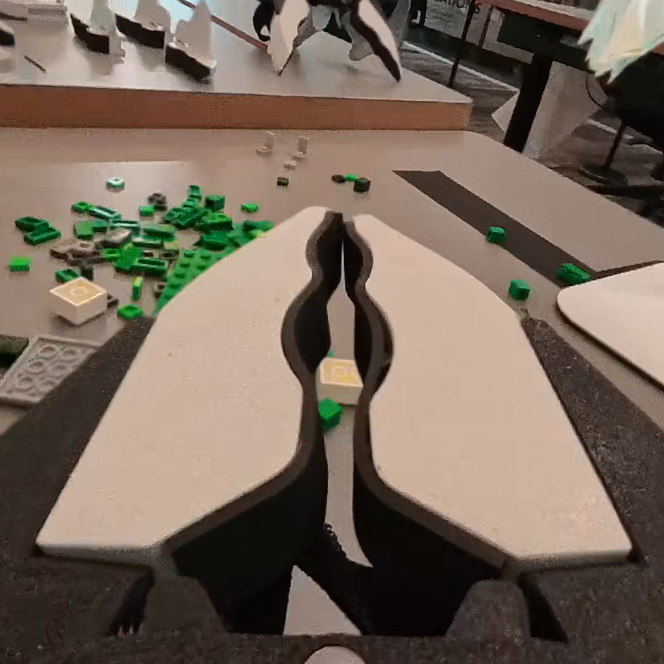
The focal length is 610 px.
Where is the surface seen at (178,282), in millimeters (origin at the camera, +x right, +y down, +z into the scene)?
(-69, -25, 273)

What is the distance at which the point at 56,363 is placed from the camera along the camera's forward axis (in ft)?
0.753

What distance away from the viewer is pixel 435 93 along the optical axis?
62.9cm

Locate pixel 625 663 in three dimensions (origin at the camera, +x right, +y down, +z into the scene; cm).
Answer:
(2.6, 2.9, 5.8)

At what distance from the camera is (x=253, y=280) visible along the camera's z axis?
4.06 inches

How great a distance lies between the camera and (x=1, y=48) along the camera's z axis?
23.5 cm

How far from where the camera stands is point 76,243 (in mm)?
296

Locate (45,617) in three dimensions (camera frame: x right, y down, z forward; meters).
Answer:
(-0.027, 0.026, 0.061)

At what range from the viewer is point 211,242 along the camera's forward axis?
12.80 inches

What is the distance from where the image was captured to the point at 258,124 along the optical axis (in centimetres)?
50.8

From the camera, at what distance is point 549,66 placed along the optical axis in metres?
2.163

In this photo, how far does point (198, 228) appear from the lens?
1.126 feet
